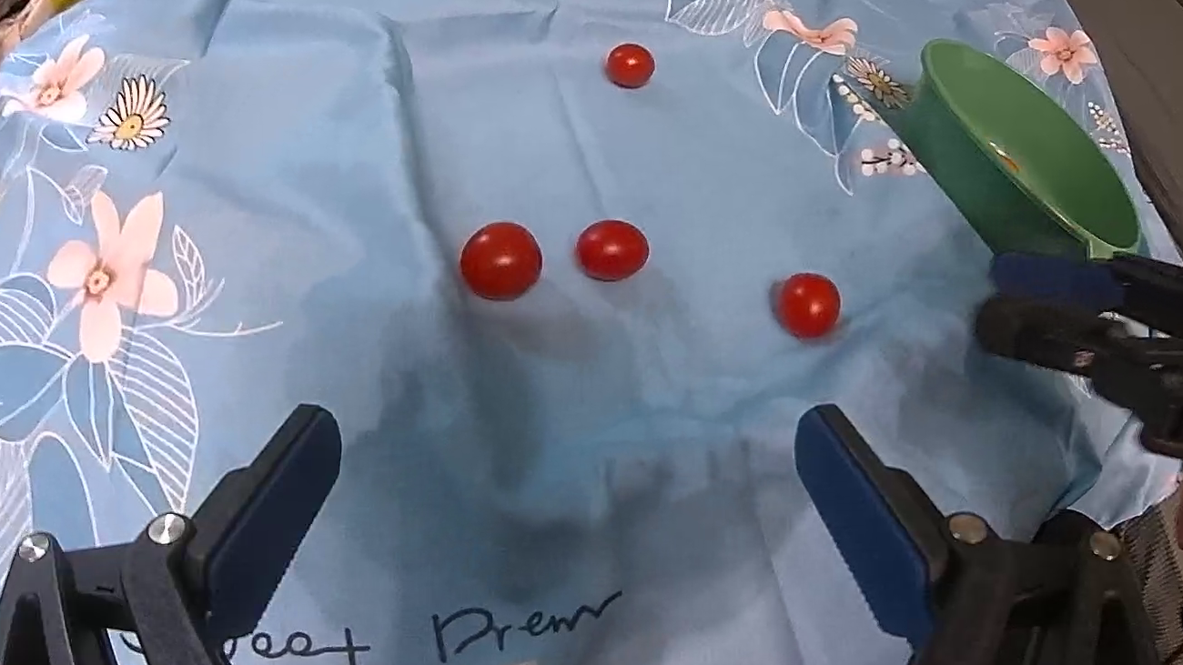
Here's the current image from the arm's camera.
- If you start at the cloth @ (571, 563) and move toward the dark red oval tomato @ (500, 263) in the picture, do you go down or up?
- Up
- In terms of the image's left and right, which way does the green bowl @ (975, 148) go to reach the dark red oval tomato @ (500, 263)?
- Left
- Which way, closer to the camera or farther from it, must the green bowl @ (975, 148) be carried to arrive at the cloth @ (571, 563)?
- Closer
- To get to the cloth @ (571, 563), which way along the depth axis does the dark red oval tomato @ (500, 263) move, closer to the camera or farther from it?
- Closer
- Which direction in the image, down or up, should the cloth @ (571, 563) be moved toward the green bowl @ (975, 148)?
- Up
- Is the dark red oval tomato @ (500, 263) narrow enough for the fingers, given they open to 2 in? True or false?
- True
